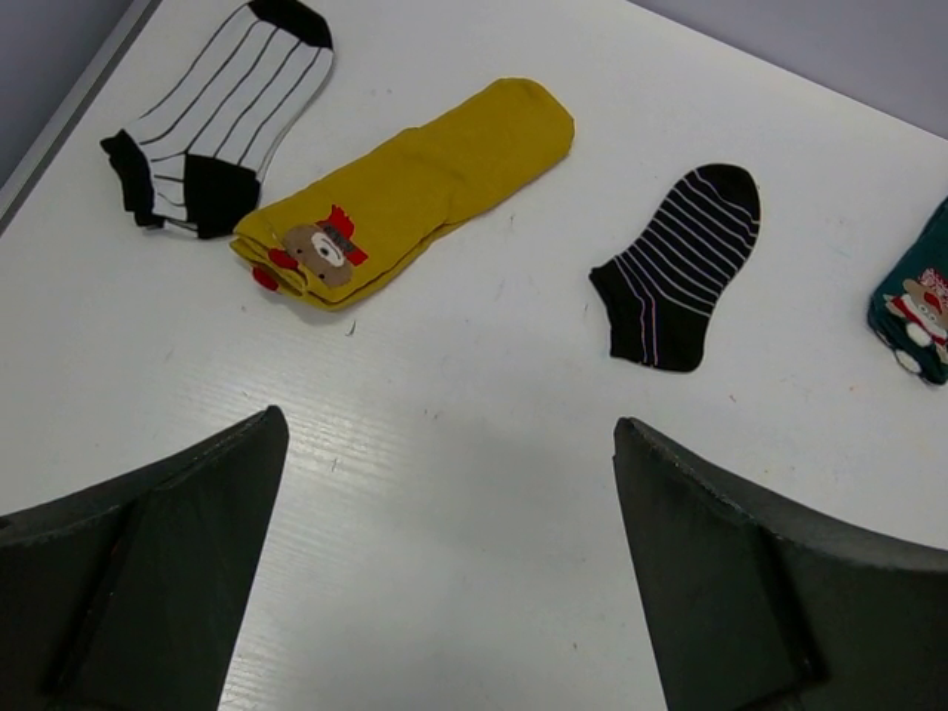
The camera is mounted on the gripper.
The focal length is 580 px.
[request] How far does the arm still need to advance before the fingertips are even with the yellow sock at column 328, row 245? In mm, please.
[reply] Around 220 millimeters.
[request] From the tips of the fingers, how far forward along the approach axis is the black-and-white sock at column 659, row 289? In mm, please.
[reply] Around 236 millimeters.
